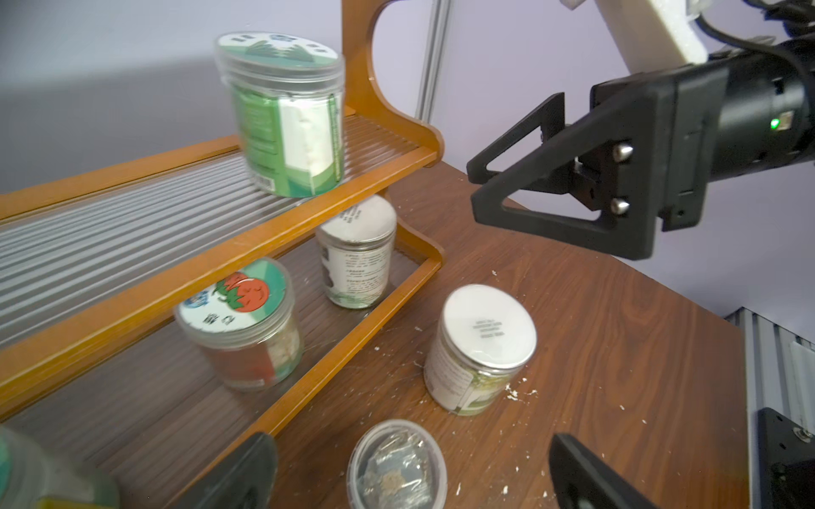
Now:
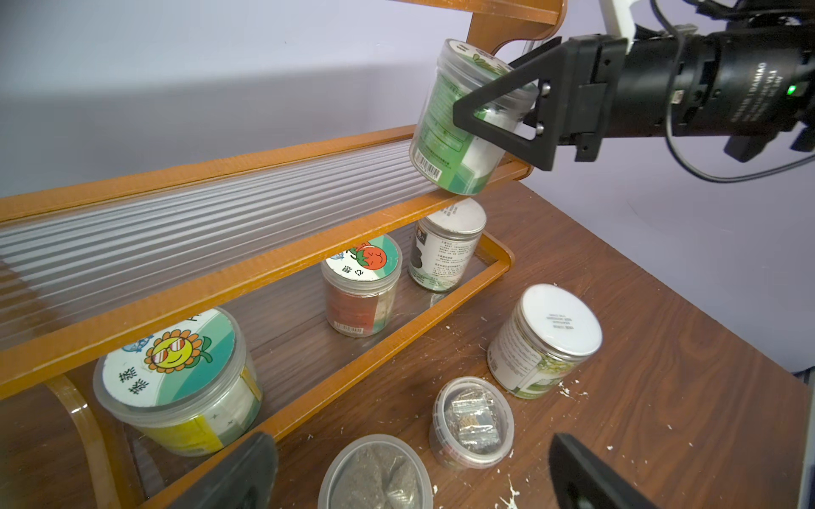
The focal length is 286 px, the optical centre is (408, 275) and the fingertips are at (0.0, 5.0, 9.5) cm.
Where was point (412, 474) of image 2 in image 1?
out of view
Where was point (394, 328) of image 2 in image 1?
[309, 365]
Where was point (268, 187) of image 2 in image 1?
[66, 230]
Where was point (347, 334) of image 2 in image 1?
[243, 389]
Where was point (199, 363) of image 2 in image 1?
out of view
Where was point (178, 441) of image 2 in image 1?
out of view
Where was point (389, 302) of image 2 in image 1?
[288, 341]
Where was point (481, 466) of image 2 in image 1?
out of view
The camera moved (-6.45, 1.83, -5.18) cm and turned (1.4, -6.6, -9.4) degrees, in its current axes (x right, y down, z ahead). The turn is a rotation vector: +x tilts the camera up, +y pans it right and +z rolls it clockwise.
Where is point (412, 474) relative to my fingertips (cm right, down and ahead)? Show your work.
In image 1: out of view, so can't triangulate
Depth ≈ 21.4 cm
Right of the camera ≈ 0.3 cm
Down from the camera ≈ 13.9 cm
From the fingertips = (right, down, depth) - fingertips = (0.3, 13.9, 21.4) - (0.0, 5.0, 9.5) = (0.3, 8.9, 11.9) cm
Is that point where the fingertips would close? no
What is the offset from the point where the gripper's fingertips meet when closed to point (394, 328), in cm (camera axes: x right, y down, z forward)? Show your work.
In image 1: (309, 365)
Lens distortion: small
Without the rotation = (309, 365) rotated by (-1.4, 6.6, 9.4) degrees = (331, 355)
Shift in x = 331 - 394 = -63 px
Pixels from centre = 331 - 408 = -77 px
Depth = (focal length × move right - pixels from centre × move ahead) / shift = (286 × (-6.45) - (-77) × (-5.18)) / (-63) = (-1844.7 - 398.86) / (-63) = -2243.56 / (-63) = 35.6 cm
Right of the camera ≈ -1.7 cm
Down from the camera ≈ 6.1 cm
From the fingertips = (right, down, depth) - fingertips = (-1.7, 6.1, 35.6) - (0.0, 5.0, 9.5) = (-1.7, 1.1, 26.1) cm
Is that point where the fingertips would close? no
